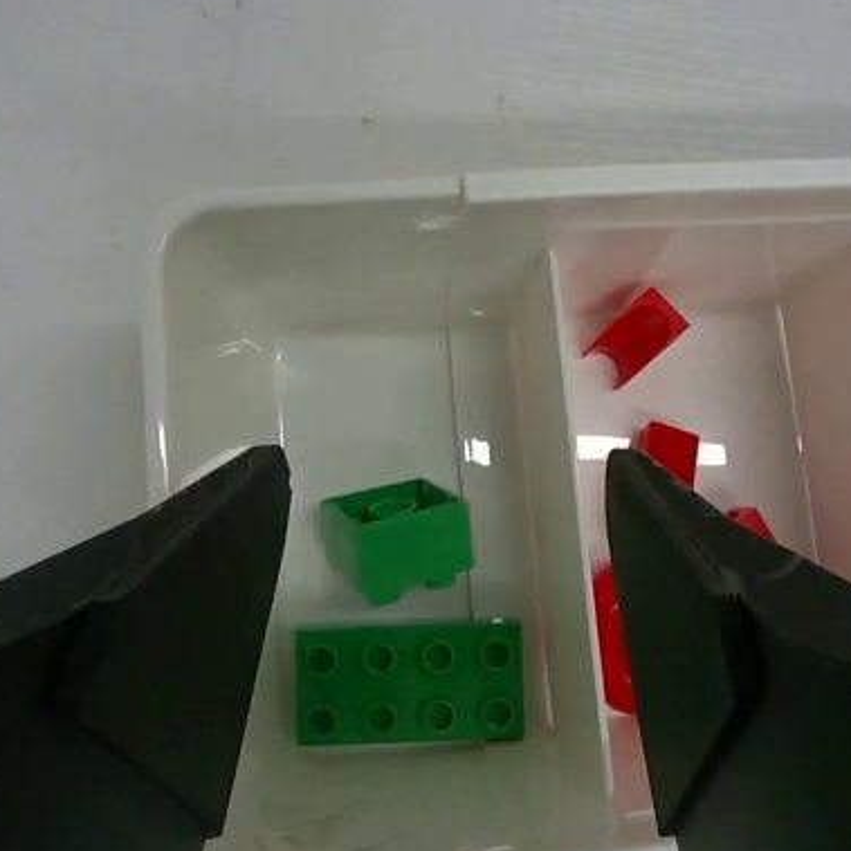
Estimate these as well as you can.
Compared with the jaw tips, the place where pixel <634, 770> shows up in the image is lower.
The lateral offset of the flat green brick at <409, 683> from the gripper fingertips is 1.7 cm left.
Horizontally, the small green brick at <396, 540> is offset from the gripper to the left.
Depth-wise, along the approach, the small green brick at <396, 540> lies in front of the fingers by 3.1 cm.
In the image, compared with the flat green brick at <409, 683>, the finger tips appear higher.
